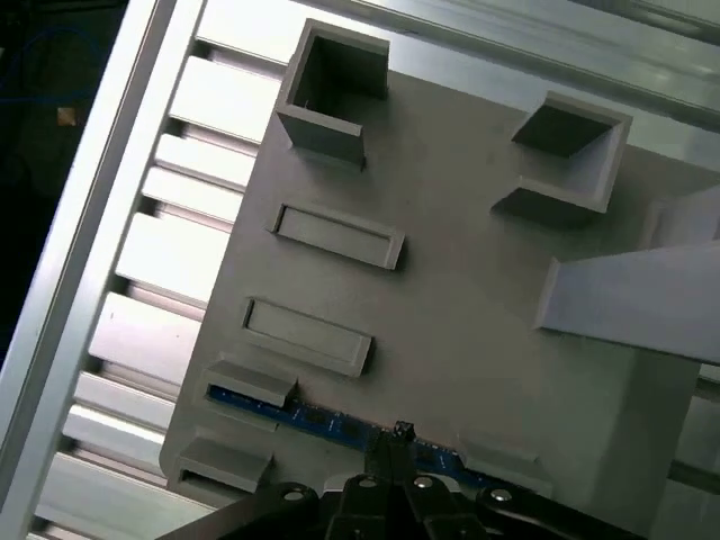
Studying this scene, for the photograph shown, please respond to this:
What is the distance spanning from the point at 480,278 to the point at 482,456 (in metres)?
0.074

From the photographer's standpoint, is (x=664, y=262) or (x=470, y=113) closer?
(x=664, y=262)

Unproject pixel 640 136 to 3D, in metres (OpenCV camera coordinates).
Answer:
(0.131, -0.065, 0.205)

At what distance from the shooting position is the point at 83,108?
1.014m

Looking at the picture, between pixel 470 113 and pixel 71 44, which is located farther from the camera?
pixel 71 44

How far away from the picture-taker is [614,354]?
19.7 cm

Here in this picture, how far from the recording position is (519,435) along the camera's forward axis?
19.7cm

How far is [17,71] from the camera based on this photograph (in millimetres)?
1019

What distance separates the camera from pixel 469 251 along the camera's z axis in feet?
0.651

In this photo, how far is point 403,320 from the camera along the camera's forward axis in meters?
0.199

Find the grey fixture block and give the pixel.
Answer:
(450,294)

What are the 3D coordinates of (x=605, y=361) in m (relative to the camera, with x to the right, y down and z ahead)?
(0.110, 0.038, 0.197)

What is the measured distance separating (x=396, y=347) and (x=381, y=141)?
0.093 metres

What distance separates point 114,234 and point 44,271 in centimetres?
3.8

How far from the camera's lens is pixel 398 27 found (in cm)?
21.1

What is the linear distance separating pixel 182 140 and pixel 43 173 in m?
1.039

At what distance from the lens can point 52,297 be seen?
209mm

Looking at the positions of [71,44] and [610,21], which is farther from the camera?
[71,44]
